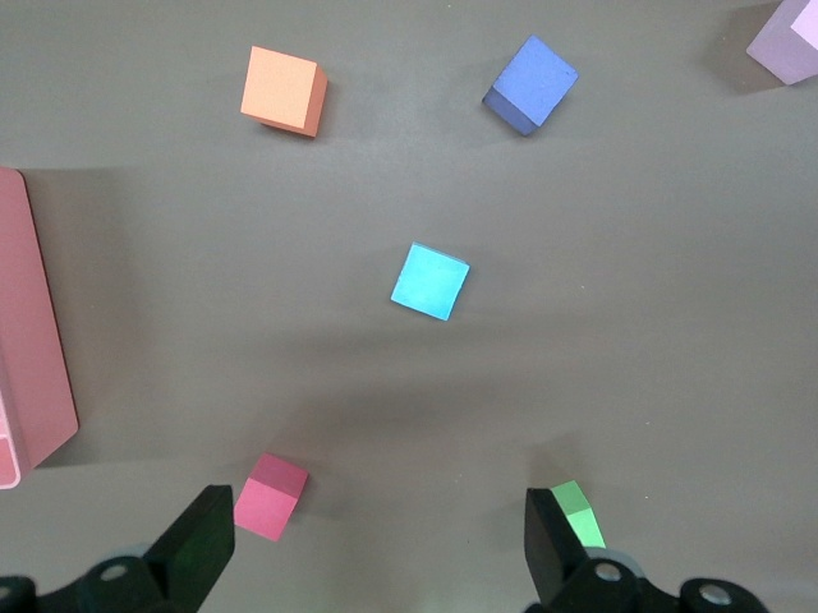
width of the blue block @ (430,282) (inches)	2.3
lens-to-blue block @ (430,282) distance (inches)	19.3
